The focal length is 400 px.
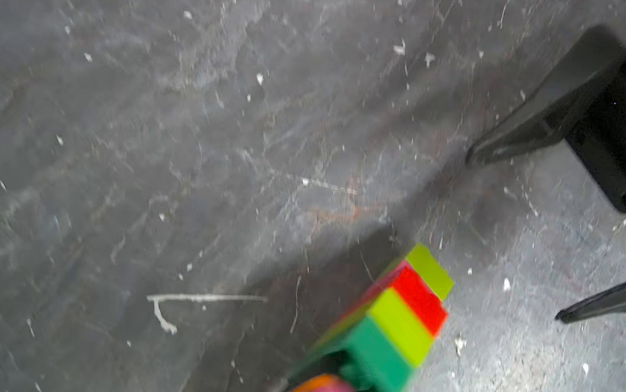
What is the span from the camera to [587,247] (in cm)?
28.7

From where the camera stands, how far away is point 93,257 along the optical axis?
245mm

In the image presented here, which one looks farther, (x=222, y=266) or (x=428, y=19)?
(x=428, y=19)

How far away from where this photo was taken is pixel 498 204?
28.8 cm

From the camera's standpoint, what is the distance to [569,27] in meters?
0.346

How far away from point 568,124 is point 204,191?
21.6 centimetres

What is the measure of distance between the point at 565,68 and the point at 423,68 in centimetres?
14.1

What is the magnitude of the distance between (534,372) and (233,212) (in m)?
0.219

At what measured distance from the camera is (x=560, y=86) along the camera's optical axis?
0.181m

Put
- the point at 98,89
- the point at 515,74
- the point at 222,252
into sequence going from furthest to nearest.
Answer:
the point at 515,74
the point at 98,89
the point at 222,252

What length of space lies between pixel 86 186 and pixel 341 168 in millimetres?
162

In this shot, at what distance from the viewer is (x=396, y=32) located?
12.59 inches

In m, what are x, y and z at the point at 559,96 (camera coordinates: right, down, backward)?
(0.112, -0.042, -0.180)

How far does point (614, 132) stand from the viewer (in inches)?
7.97

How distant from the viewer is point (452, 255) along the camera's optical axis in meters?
0.273

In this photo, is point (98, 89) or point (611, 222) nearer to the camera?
point (98, 89)

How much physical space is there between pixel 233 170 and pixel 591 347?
0.267 meters

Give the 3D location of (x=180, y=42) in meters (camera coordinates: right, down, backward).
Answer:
(-0.093, -0.101, -0.293)

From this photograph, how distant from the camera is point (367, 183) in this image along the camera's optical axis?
0.280m

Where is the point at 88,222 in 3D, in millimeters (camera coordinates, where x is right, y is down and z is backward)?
(-135, 15, -250)

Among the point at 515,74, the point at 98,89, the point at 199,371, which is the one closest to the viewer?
the point at 199,371

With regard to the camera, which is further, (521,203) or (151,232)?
(521,203)

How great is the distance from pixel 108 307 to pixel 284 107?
0.162 m
